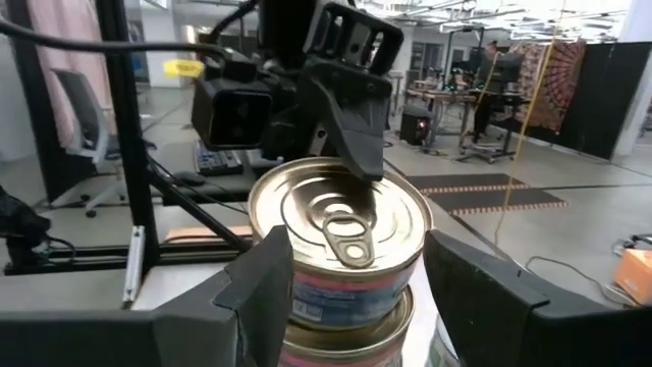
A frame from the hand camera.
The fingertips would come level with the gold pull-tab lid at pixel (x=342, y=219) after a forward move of 4.3 centimetres.
